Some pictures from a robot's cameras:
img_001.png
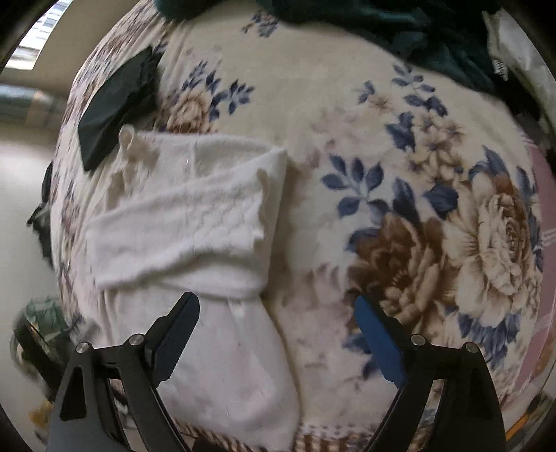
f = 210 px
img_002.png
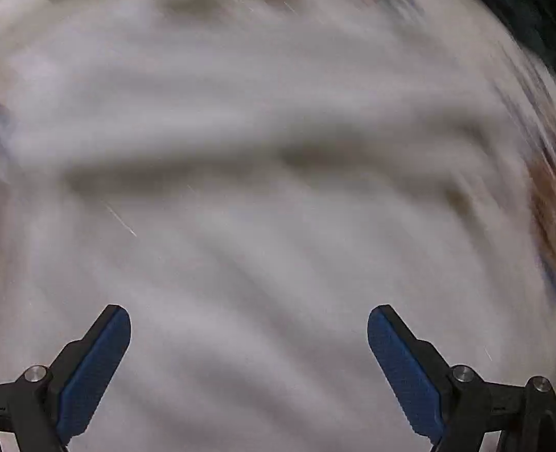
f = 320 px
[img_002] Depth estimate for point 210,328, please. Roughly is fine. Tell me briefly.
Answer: 22cm.
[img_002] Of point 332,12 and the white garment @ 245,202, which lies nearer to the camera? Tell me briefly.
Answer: The white garment @ 245,202, it seems.
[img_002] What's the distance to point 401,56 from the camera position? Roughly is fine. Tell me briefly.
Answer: Close to 32cm.
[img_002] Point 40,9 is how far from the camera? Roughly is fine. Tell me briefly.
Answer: It's 24cm away.
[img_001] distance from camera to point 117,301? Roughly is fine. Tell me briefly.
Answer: Estimated at 28cm.
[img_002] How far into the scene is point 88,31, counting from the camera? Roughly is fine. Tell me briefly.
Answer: About 25cm from the camera.
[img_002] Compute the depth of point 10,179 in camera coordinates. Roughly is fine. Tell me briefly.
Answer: It's roughly 21cm from the lens.
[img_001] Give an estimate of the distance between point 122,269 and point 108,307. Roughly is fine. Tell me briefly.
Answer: 11cm or so.
